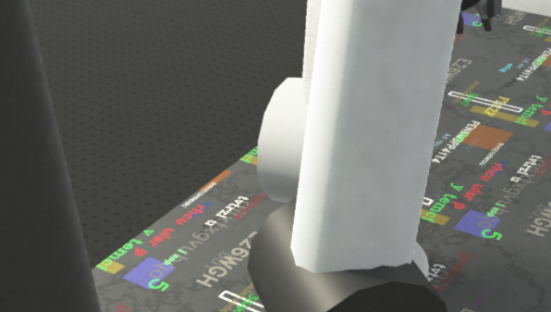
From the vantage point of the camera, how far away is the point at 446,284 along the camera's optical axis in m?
0.919

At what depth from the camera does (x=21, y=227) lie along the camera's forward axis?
0.322m

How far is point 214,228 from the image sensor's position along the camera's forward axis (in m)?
1.018

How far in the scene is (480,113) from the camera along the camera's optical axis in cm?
119.3

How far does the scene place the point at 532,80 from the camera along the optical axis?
1260 mm

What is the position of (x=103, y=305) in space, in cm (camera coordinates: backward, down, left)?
(-92.2, 13.5, 15.7)

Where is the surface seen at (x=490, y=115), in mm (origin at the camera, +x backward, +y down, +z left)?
(-1188, -48, -254)

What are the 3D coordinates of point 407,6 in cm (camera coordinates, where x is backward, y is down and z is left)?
(-57.0, -8.4, -7.5)

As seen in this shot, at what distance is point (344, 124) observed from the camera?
612mm

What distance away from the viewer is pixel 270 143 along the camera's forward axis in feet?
2.663

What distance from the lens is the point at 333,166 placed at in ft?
2.056

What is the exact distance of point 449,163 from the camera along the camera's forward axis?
110.0cm
